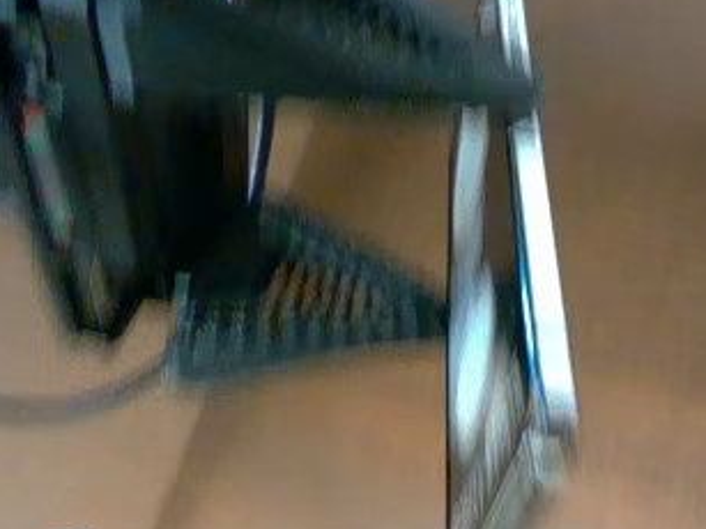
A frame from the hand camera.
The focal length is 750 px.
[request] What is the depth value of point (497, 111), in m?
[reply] roughly 0.146 m
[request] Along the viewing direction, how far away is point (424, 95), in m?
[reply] roughly 0.142 m
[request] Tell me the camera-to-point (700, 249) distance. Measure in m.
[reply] roughly 0.359 m
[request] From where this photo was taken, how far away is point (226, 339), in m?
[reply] roughly 0.203 m
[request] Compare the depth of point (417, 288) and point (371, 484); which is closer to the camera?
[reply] point (417, 288)
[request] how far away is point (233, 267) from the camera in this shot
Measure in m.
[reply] roughly 0.219 m
